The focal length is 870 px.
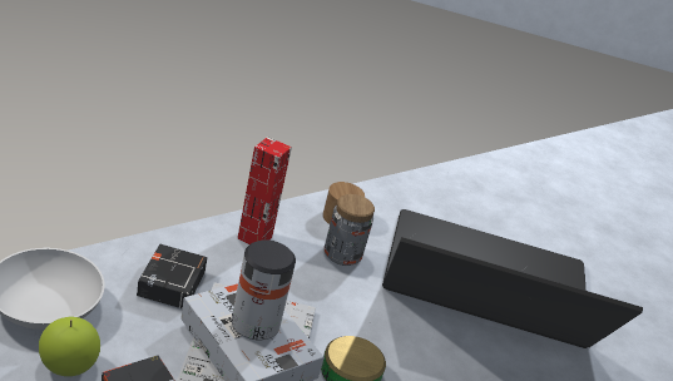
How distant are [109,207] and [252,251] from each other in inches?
56.17

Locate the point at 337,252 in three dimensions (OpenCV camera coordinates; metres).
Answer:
(0.002, 0.098, 1.370)

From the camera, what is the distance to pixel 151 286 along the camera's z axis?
1.21 m

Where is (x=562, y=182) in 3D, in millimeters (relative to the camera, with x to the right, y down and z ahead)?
(453, -16, 1765)

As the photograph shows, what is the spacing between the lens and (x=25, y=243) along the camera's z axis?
221.3 cm

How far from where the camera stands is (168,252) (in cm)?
127.4

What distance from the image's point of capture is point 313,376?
1148 mm

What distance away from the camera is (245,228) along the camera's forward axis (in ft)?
4.49

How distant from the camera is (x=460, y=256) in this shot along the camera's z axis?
116.7 centimetres

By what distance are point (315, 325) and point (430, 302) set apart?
20.3cm

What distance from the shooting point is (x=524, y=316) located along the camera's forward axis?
1.30 m

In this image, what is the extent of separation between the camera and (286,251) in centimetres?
110.3

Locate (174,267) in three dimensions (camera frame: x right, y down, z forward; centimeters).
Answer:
(-23.4, 11.2, 124.9)

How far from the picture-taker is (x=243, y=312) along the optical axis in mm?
1110
